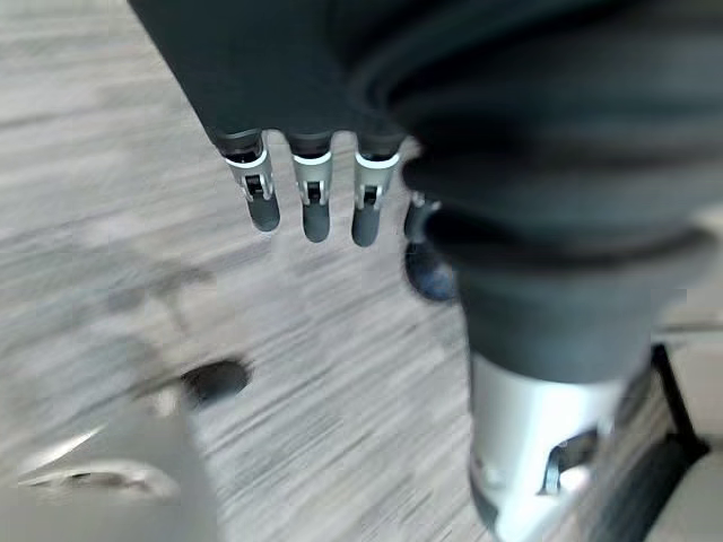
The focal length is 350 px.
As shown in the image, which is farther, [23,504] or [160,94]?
[160,94]

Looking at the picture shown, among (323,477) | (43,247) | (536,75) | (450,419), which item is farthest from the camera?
(450,419)

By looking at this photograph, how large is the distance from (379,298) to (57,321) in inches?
19.58

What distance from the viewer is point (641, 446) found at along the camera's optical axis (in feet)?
3.553

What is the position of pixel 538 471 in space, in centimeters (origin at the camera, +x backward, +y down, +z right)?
(-10.1, 5.1, 4.8)

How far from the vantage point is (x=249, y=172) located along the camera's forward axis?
15.1 centimetres

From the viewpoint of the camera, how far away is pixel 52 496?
18.5cm

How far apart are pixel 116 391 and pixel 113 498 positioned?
35.3 cm

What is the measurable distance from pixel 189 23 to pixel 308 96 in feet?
0.084

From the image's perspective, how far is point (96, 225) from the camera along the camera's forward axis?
498 millimetres

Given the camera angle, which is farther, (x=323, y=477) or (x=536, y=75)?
(x=323, y=477)

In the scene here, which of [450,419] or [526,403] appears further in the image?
[450,419]

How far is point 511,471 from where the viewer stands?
104 mm

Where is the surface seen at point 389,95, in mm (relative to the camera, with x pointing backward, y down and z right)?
(-64, -35, 4)

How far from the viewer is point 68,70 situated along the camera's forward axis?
499 mm

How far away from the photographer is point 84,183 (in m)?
0.495

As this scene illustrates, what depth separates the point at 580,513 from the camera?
0.924m

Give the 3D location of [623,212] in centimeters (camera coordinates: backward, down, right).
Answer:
(-5.0, -1.1, 3.6)

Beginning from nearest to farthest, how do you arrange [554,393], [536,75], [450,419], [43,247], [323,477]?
[536,75]
[554,393]
[43,247]
[323,477]
[450,419]

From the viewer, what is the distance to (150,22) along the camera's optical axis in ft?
0.225

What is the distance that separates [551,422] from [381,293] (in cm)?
62.9

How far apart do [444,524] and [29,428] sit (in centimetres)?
72.1

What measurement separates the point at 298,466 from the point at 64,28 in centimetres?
75.7
